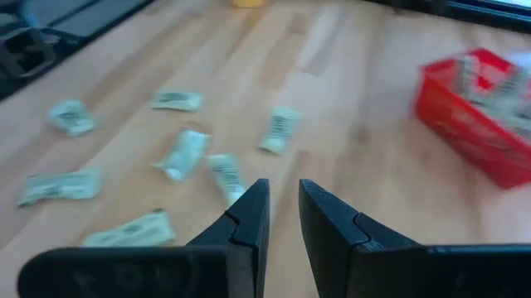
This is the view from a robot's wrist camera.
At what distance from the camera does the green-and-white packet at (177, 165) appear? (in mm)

245 mm

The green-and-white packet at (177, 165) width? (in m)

0.03 m

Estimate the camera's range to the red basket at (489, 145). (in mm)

248 mm

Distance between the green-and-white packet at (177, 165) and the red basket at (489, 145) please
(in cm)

29 cm

